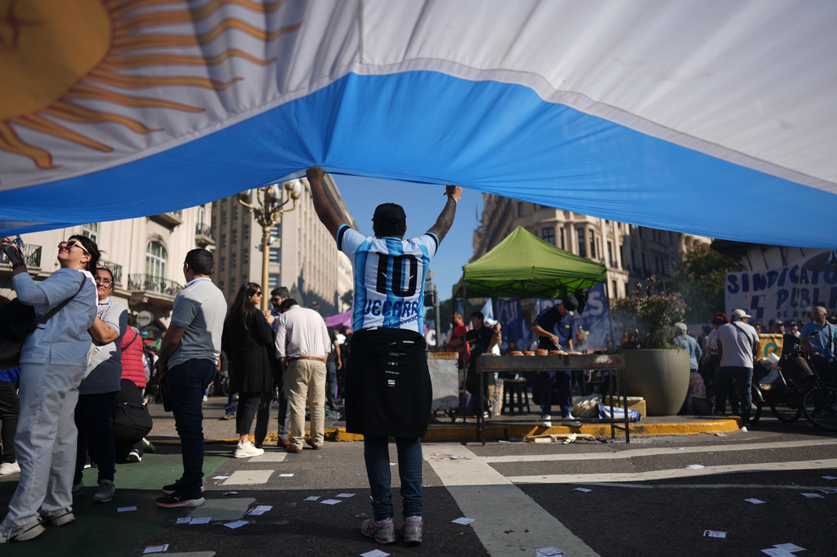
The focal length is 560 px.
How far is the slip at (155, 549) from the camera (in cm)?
276.5
